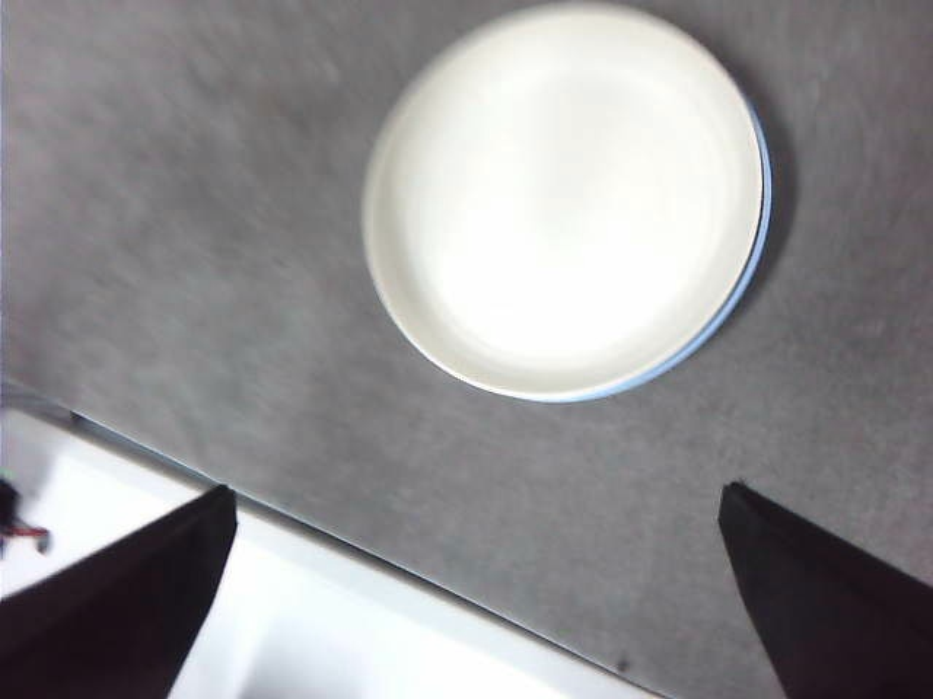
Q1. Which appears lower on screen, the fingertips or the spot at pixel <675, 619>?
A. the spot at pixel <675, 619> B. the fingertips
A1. A

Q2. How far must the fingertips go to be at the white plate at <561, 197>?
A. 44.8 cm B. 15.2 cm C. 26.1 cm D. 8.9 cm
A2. C

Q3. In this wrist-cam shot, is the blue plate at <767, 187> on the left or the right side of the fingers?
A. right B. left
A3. A

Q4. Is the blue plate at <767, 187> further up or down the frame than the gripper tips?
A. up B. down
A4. A

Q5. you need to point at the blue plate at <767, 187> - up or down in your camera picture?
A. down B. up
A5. B

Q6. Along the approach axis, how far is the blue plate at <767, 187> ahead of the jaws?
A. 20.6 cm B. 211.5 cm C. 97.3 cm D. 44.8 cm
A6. A

